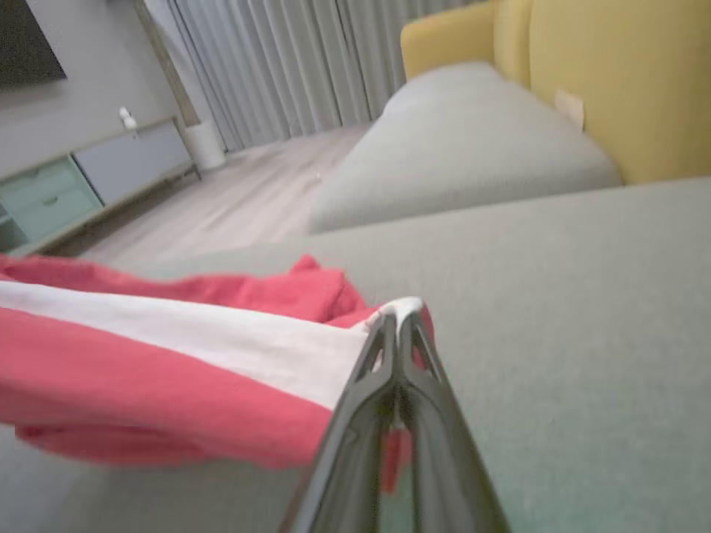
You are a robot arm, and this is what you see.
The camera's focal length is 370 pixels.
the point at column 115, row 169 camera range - 243 cm.
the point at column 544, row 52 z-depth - 110 cm.
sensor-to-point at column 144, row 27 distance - 311 cm.
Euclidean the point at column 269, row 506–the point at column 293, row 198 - 195 cm.
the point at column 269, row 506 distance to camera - 18 cm.
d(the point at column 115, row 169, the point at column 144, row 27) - 146 cm.
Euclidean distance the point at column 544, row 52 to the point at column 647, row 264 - 114 cm.
